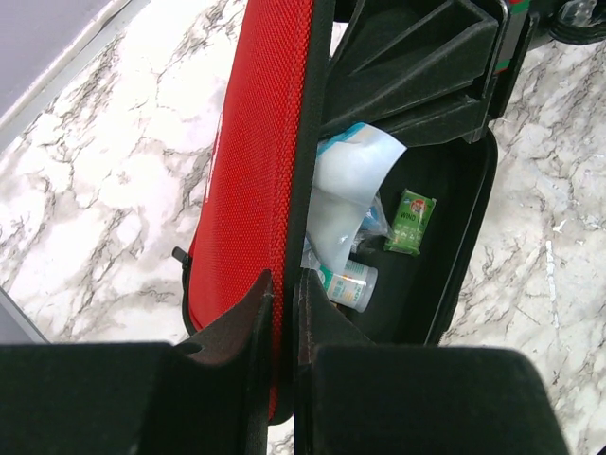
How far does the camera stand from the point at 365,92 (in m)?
0.14

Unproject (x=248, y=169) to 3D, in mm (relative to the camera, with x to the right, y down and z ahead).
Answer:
(-25, -27, 159)

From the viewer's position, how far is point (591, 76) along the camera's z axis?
0.40 m

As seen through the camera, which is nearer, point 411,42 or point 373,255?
point 411,42

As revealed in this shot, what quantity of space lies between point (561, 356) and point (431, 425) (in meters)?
0.44

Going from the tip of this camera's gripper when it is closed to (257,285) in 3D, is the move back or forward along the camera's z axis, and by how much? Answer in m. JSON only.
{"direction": "back", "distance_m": 0.025}

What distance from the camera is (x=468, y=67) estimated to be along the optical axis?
13.9 centimetres

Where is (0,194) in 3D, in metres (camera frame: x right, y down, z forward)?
(-0.367, -0.045, 0.440)

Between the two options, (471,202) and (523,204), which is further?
(523,204)

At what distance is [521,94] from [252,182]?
0.38 m

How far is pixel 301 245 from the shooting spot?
5.26 inches

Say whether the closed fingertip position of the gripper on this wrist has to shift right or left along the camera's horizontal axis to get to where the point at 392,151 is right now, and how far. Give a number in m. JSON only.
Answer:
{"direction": "right", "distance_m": 0.036}

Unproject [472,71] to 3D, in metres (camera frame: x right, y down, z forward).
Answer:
(0.064, -0.062, 0.141)

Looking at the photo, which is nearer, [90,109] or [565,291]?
[565,291]

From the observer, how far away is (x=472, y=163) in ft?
1.20

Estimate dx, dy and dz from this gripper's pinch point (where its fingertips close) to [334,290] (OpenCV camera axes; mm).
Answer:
(34, 36, 203)

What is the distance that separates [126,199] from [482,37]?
0.40m

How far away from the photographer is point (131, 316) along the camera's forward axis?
1.360 ft

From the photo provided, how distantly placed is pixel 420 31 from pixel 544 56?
359 mm

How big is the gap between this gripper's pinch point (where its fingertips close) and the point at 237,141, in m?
0.07

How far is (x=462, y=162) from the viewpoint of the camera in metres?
0.38

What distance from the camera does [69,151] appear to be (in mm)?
439

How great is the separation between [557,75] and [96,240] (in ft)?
1.80

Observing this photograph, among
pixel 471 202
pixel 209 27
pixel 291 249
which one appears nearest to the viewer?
pixel 291 249

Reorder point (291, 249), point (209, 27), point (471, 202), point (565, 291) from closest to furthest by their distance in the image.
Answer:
point (291, 249) → point (471, 202) → point (565, 291) → point (209, 27)

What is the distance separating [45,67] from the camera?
455mm

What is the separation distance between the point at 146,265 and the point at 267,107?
334 millimetres
